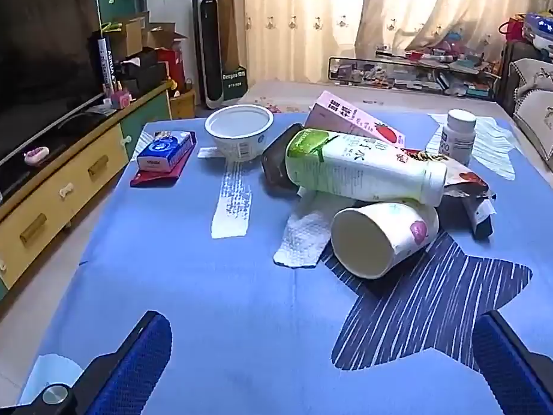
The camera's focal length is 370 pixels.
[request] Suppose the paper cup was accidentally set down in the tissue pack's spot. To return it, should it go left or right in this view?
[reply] Right.
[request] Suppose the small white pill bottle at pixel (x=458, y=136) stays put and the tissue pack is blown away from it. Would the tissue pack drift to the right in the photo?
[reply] No.
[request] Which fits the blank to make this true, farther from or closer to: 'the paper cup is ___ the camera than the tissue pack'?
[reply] Closer to.
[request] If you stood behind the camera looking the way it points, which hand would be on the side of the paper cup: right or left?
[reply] Right.
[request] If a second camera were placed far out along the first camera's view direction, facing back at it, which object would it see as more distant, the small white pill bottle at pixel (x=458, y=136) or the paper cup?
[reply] The paper cup.
